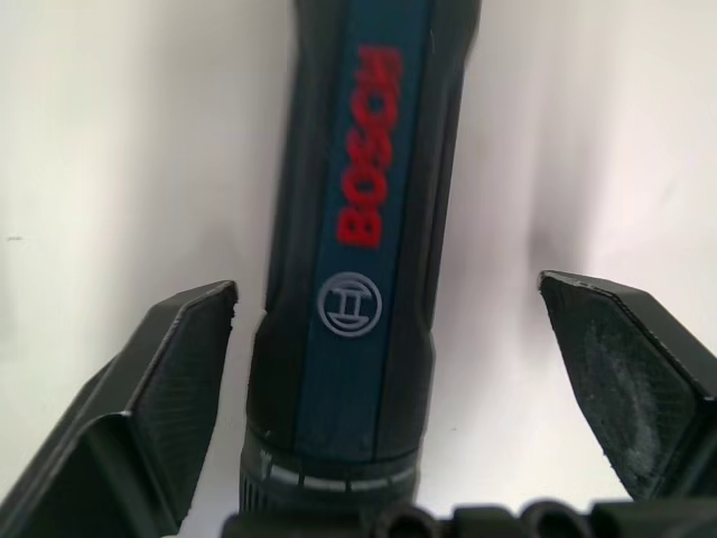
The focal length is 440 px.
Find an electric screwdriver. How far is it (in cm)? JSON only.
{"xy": [342, 363], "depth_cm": 7.9}
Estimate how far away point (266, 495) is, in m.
0.08
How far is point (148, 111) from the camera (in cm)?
10.0
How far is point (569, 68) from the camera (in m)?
0.10
